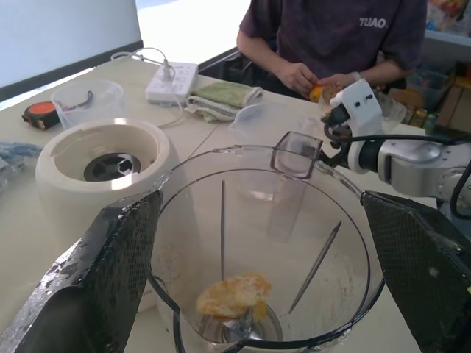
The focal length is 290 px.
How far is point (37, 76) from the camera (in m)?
0.756
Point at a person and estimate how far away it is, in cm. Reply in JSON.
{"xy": [331, 36], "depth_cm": 89.0}
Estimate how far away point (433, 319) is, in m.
0.065
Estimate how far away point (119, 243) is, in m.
0.065
